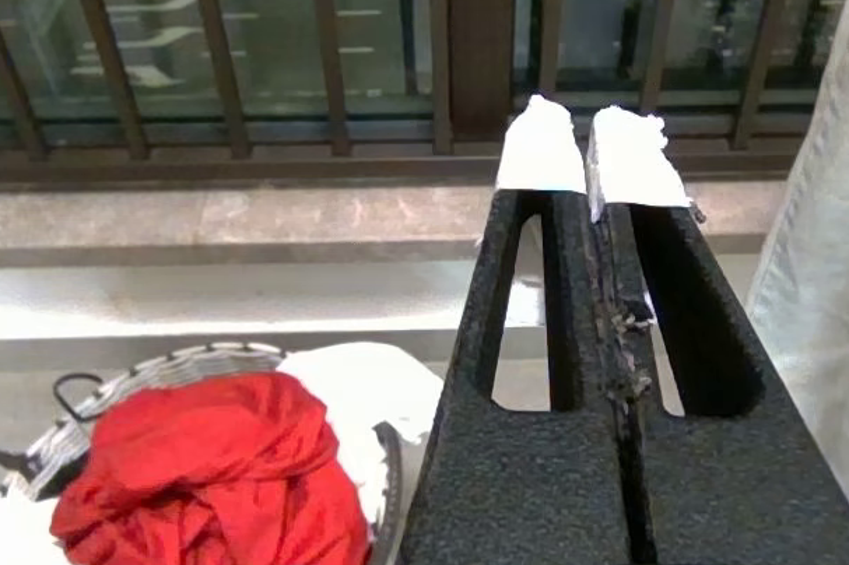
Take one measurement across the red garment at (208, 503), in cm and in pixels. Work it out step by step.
Real size ~ 22.2 cm
Edges: (74, 562), (336, 449)
Size in the image = sqrt((336 - 74)**2 + (562 - 449)**2) = 285 px
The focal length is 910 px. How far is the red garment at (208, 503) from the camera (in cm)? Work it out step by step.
Distance = focal length * real size / size in the image = 910 * 22.2 / 285 = 70.9 cm
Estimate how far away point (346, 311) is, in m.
1.237
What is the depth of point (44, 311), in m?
1.212
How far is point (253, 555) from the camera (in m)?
0.704
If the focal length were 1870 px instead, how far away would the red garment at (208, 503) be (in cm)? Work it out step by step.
Distance = focal length * real size / size in the image = 1870 * 22.2 / 285 = 145.7 cm
